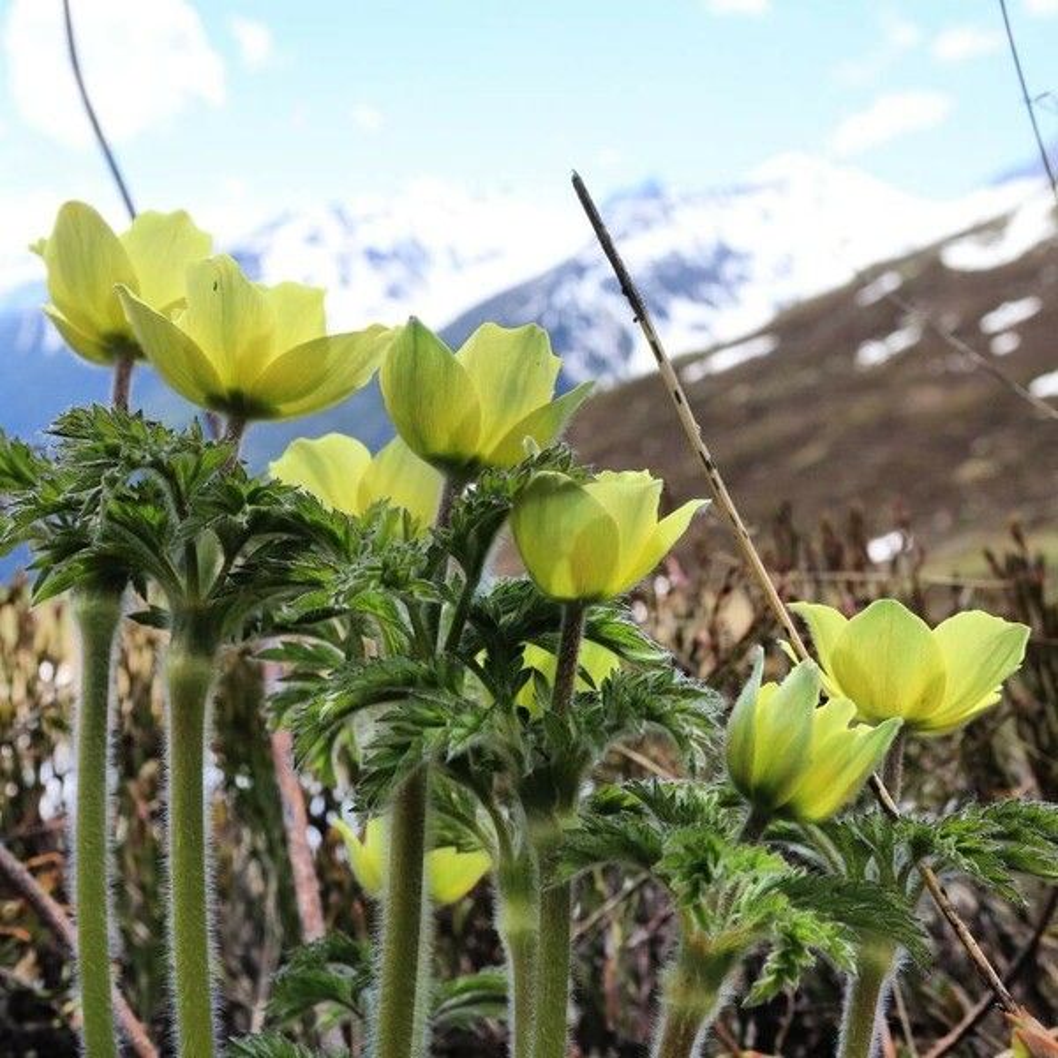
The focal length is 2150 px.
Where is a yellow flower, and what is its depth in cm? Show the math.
Position in the image: (253, 344)
Edges: (129, 320), (372, 372)
Size in pixels = √((372 − 129)² + (372 − 320)²) = 249 px
True size ≈ 5.1 cm
Distance = focal length × true size ÷ size in pixels = 2150 × 5.1 ÷ 249 = 44.0 cm
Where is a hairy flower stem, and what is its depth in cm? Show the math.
Position in the image: (191, 845)
Edges: (187, 644), (191, 1057)
Size in pixels = √((191 − 187)² + (1057 − 644)²) = 413 px
True size ≈ 8.3 cm
Distance = focal length × true size ÷ size in pixels = 2150 × 8.3 ÷ 413 = 43.2 cm
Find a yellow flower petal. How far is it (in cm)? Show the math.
Position in the image: (431, 397)
Edges: (402, 327), (459, 466)
Size in pixels = √((459 − 402)² + (466 − 327)²) = 150 px
True size ≈ 2.9 cm
Distance = focal length × true size ÷ size in pixels = 2150 × 2.9 ÷ 150 = 41.6 cm
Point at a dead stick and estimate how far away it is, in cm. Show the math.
Position in the image: (764, 575)
Edges: (573, 173), (1011, 1013)
Size in pixels = √((1011 − 573)² + (1013 − 173)²) = 947 px
True size ≈ 20.6 cm
Distance = focal length × true size ÷ size in pixels = 2150 × 20.6 ÷ 947 = 46.8 cm
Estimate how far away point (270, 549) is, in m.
0.416
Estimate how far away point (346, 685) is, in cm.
38.8
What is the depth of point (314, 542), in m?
0.410
